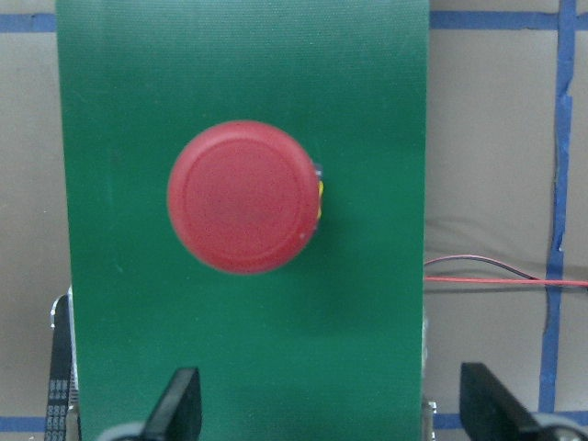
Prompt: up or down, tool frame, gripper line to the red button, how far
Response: 6.6 cm up

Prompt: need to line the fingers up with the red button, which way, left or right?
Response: left

